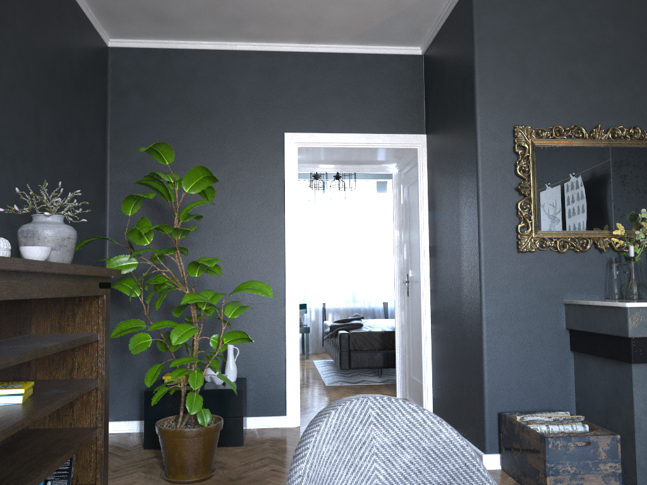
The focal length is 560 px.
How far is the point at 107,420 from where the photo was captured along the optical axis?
2.85m

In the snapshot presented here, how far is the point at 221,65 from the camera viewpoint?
443cm

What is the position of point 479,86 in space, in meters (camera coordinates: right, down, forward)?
(0.95, -1.00, 3.41)

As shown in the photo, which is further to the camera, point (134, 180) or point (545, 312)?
point (134, 180)

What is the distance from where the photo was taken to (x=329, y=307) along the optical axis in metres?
8.94

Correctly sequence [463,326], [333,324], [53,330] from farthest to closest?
[333,324] → [463,326] → [53,330]

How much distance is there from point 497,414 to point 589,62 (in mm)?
2234

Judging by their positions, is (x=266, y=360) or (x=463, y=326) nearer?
(x=463, y=326)

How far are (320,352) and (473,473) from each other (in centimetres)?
770

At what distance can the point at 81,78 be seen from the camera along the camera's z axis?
374cm

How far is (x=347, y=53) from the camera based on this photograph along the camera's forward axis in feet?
14.8

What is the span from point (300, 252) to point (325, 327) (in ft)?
5.17

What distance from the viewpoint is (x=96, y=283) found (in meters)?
2.69

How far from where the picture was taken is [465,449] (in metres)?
1.26

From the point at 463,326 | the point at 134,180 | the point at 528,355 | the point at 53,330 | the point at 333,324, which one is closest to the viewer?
the point at 53,330

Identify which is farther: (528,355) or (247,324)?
(247,324)

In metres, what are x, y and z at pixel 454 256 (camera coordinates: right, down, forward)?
(0.89, 0.04, 3.81)

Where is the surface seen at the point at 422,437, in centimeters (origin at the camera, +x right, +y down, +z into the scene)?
(23, 43, 129)

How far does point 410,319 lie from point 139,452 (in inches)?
102

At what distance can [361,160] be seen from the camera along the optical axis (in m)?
5.21

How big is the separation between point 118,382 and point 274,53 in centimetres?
282

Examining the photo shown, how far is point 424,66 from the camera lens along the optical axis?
14.9ft

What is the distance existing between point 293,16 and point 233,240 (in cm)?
171
